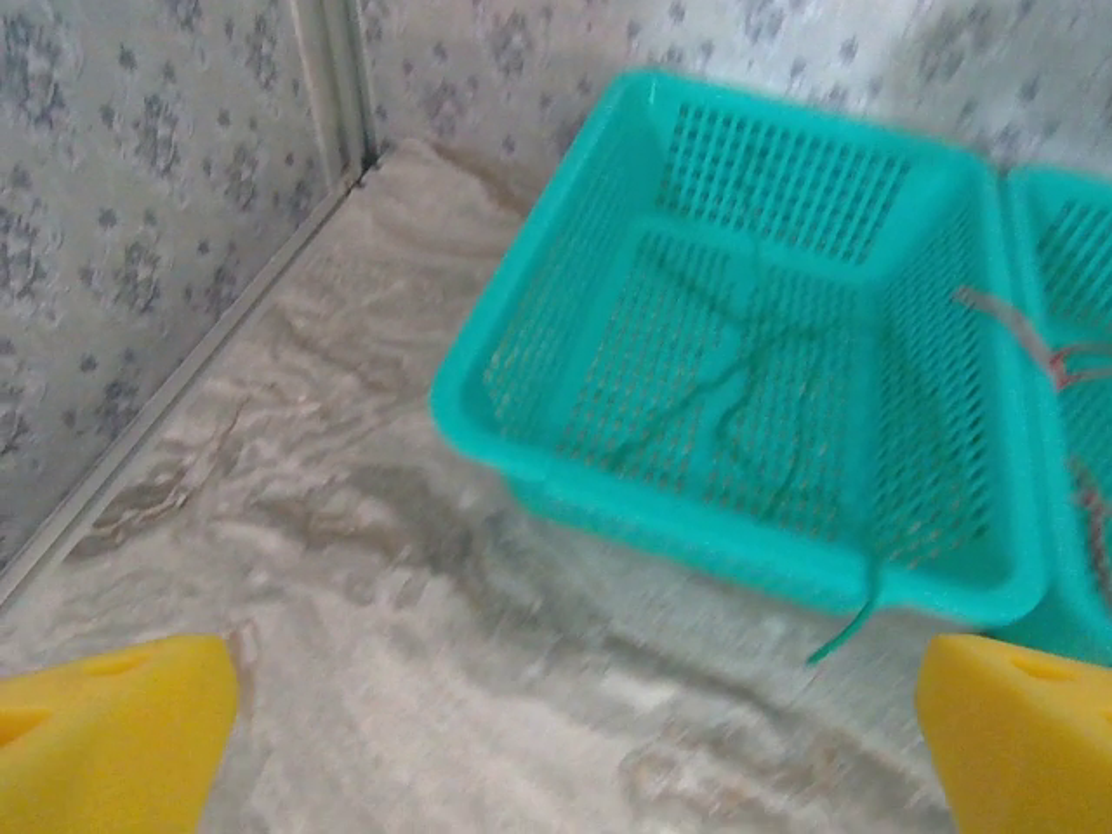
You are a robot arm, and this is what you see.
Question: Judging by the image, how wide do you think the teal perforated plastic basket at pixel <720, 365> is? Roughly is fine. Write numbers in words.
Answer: Two hundred sixty-one millimetres.

